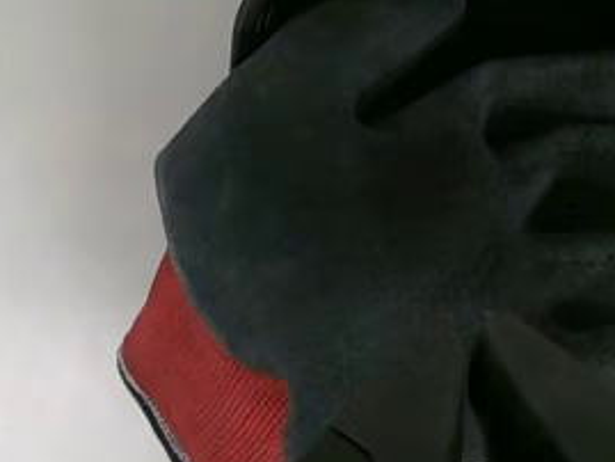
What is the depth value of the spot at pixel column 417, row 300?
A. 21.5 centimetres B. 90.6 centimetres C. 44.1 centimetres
A. 21.5 centimetres
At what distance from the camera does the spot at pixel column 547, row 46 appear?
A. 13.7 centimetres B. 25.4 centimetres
B. 25.4 centimetres
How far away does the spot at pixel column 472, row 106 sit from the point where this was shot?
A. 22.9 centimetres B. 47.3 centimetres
A. 22.9 centimetres
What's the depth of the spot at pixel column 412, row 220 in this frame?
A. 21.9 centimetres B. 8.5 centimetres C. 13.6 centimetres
A. 21.9 centimetres
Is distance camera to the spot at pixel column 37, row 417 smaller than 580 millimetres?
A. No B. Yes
B. Yes
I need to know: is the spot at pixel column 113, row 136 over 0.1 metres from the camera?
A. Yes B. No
A. Yes
